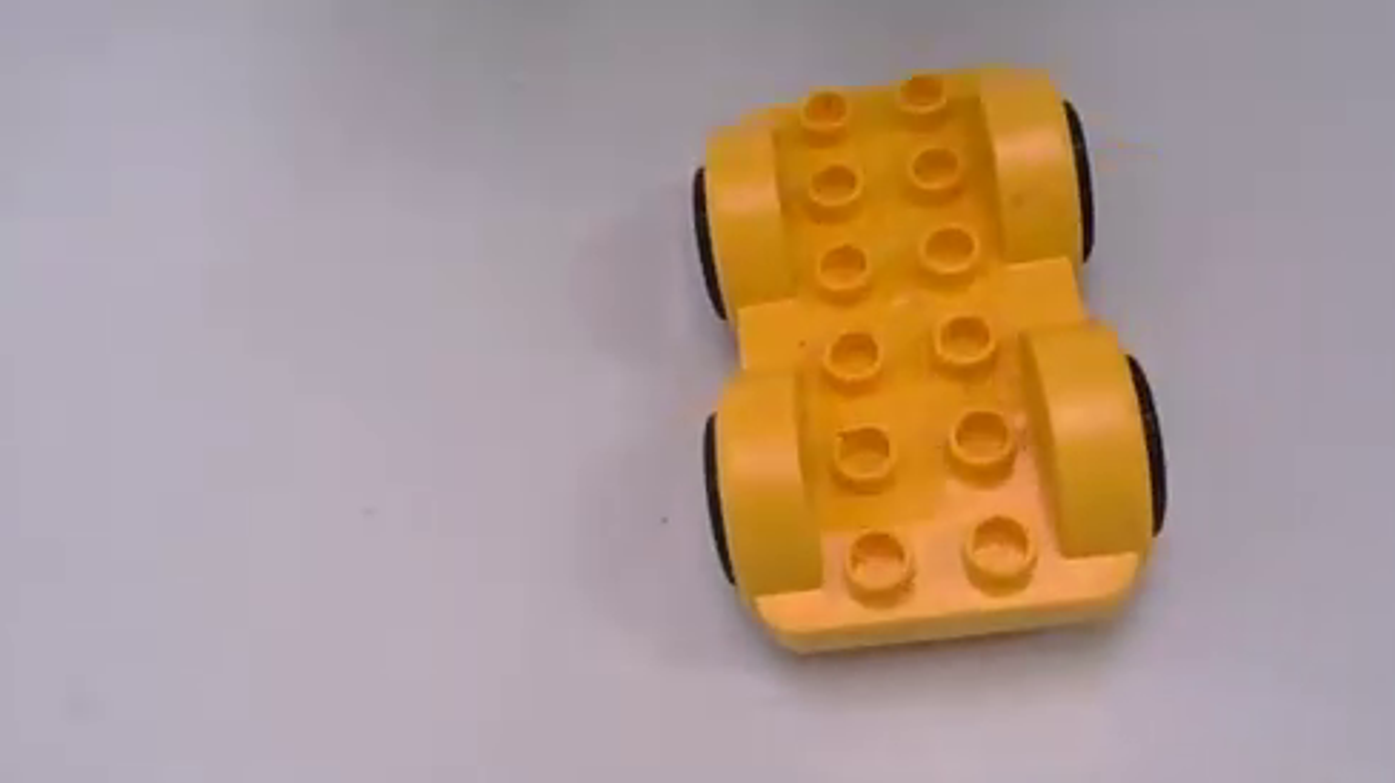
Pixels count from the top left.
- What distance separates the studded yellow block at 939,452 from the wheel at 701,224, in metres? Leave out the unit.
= 0.058
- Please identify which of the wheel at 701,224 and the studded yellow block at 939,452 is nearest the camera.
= studded yellow block
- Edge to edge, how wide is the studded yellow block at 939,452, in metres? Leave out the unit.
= 0.050
